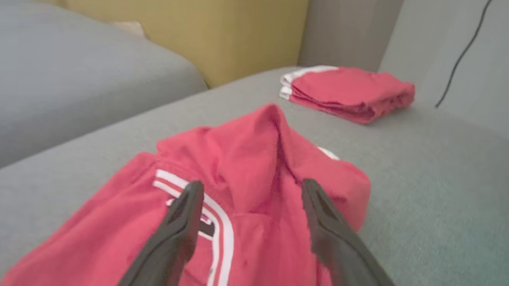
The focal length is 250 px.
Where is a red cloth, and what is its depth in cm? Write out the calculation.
Location: (353, 93)
Edges: (291, 85), (410, 103)
Apparent size = √((410 − 291)² + (103 − 85)²) = 120 px
Physical size ≈ 19.5 cm
Distance = focal length × physical size ÷ apparent size = 250 × 19.5 ÷ 120 = 40.6 cm
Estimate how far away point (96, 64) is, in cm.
57.6
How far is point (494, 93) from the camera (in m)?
0.72
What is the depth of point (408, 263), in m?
0.21
